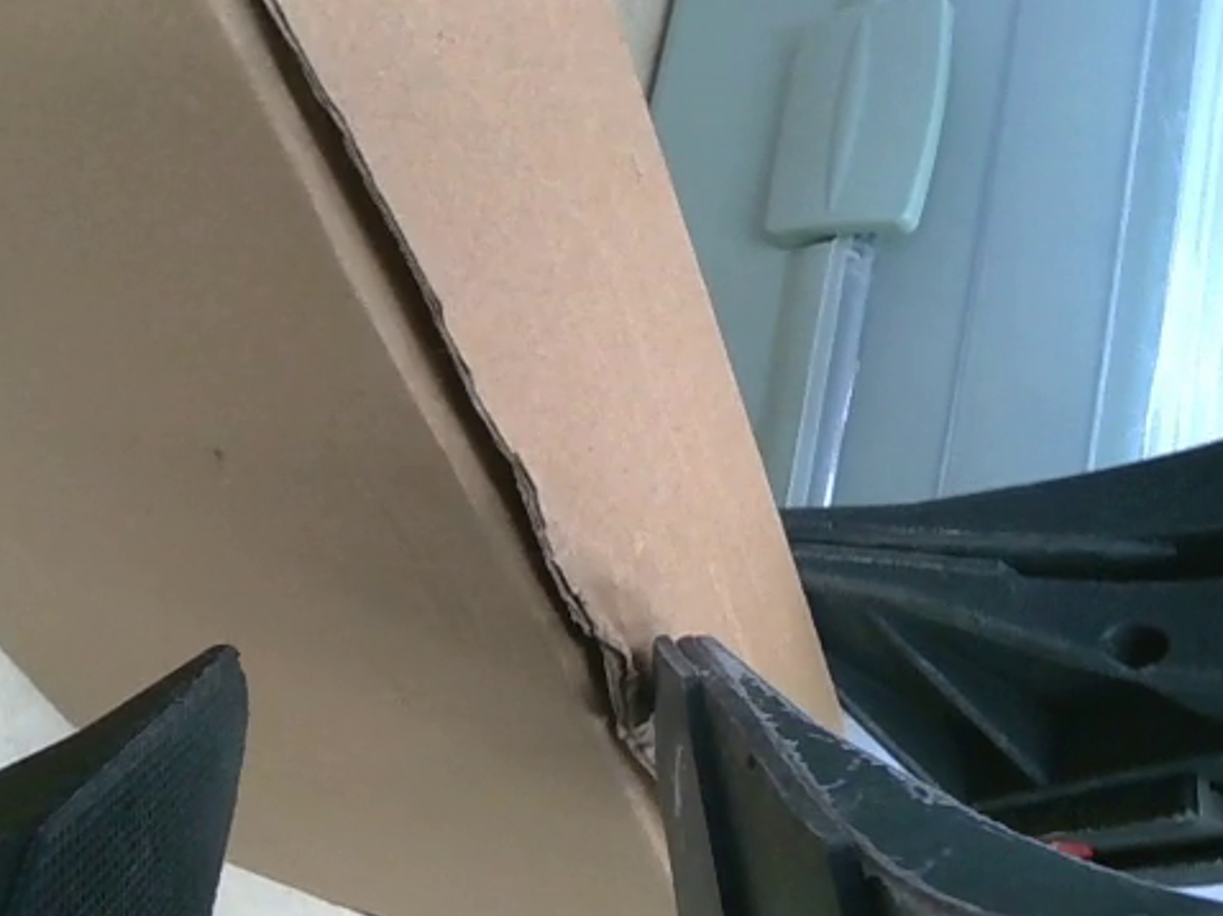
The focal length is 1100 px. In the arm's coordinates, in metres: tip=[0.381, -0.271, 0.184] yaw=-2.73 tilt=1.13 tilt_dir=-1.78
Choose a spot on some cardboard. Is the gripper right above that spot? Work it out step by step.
Cardboard: pixel (118, 154)
Spot straight below the gripper: (350, 634)
Offset right in the image ≈ -0.043 m
Offset up in the image ≈ 0.060 m
Image right, in the arm's axes = (cos(yaw), sin(yaw)) = (cos(-2.73), sin(-2.73)) = (-0.916, -0.400)
Image up, in the arm's axes = (-sin(yaw), cos(yaw)) = (0.400, -0.916)
Move = offset right × image right + offset up × image up = -0.043 × (-0.916, -0.400) + 0.060 × (0.400, -0.916) = (0.063, -0.038) m
Target = tip + move = (0.381, -0.271) + (0.063, -0.038) = (0.444, -0.309) m
Length of the move = √(0.063² + (-0.038)²) = 0.074 m
Lined up (within 0.02 m)? 0.074 ≥ 0.02, so no
